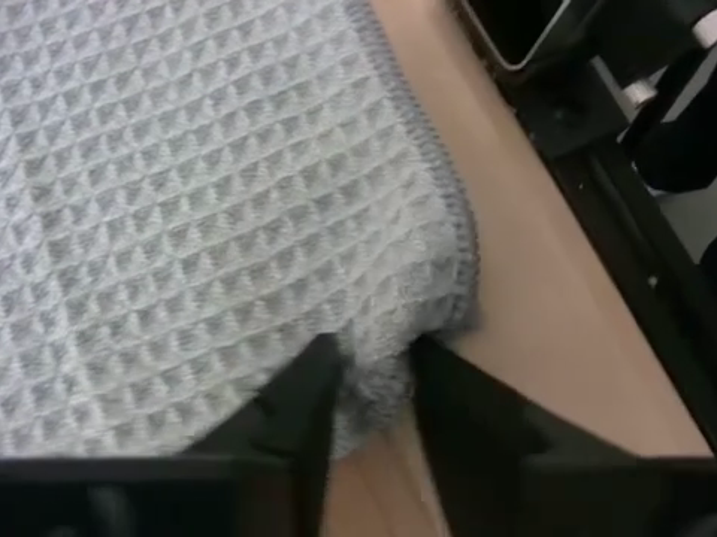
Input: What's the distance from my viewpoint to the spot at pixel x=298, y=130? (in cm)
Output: approx. 9.8 cm
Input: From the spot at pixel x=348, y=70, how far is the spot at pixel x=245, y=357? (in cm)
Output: approx. 6.2 cm
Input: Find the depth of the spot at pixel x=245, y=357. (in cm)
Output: approx. 8.8 cm
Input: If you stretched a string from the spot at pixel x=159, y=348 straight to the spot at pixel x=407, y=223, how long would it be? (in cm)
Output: approx. 5.1 cm
